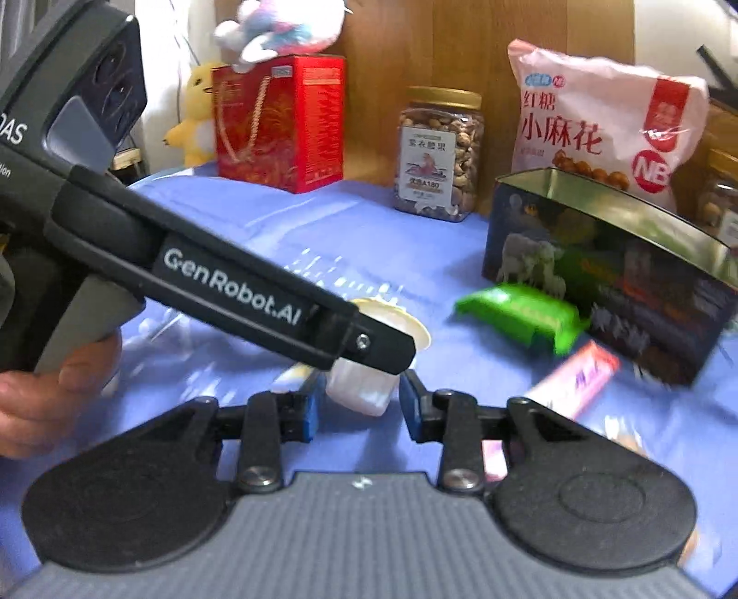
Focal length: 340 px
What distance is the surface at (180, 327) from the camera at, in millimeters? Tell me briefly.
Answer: Along the camera's viewing axis, the surface at (180, 327) is 210 mm out.
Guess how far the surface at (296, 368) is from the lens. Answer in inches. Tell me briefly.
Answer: The distance between the lens and the surface at (296, 368) is 7.3 in.
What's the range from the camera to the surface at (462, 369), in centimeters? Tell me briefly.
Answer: The range from the camera to the surface at (462, 369) is 18.1 cm.
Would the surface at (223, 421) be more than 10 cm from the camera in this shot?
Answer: no
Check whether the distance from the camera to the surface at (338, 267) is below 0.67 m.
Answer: yes
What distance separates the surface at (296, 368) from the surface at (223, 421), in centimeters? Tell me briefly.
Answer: Measured point to point, the surface at (296, 368) and the surface at (223, 421) are 10.2 cm apart.
